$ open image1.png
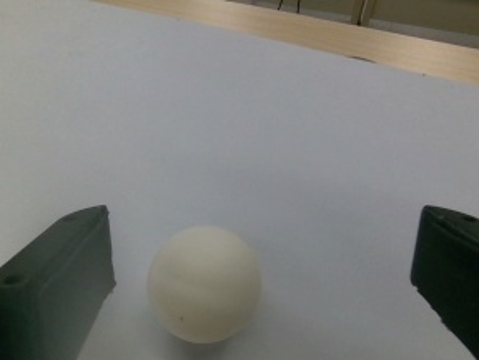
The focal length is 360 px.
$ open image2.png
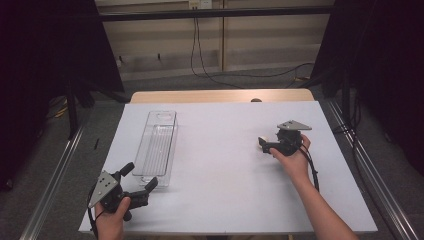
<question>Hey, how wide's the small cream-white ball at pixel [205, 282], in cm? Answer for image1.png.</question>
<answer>3.8 cm</answer>
